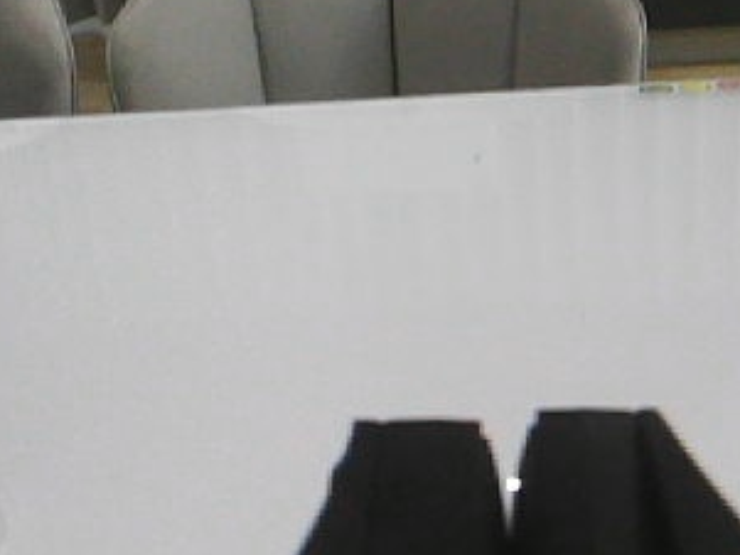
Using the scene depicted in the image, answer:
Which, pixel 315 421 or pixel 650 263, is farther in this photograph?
pixel 650 263

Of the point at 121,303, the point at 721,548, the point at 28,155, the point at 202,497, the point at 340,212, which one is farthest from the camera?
the point at 28,155

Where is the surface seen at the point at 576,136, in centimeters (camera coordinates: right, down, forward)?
(13.3, -9.1, 77.1)

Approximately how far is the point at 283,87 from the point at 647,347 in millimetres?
676

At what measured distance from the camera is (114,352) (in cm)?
57.2

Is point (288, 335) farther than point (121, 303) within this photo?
No

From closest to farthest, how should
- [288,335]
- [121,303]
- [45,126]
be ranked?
[288,335] < [121,303] < [45,126]

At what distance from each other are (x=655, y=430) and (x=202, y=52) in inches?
40.31

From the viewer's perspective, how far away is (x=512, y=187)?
2.316 ft

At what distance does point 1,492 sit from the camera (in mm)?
479

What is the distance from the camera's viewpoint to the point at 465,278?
0.61 m

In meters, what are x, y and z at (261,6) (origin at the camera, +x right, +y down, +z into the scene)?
(-0.101, -0.253, 1.123)

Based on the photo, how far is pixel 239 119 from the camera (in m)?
0.86

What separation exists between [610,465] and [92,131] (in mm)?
789

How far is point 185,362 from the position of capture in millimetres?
556

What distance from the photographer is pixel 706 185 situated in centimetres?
68.5

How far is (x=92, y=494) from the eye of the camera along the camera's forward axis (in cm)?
47.2

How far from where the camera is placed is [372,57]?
3.766ft

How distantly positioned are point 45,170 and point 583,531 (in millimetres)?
737

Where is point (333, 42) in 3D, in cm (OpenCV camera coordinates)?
(-3.5, -22.2, 113.9)

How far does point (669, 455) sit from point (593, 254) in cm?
51.5

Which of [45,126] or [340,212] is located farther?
[45,126]

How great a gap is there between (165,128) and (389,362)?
375mm
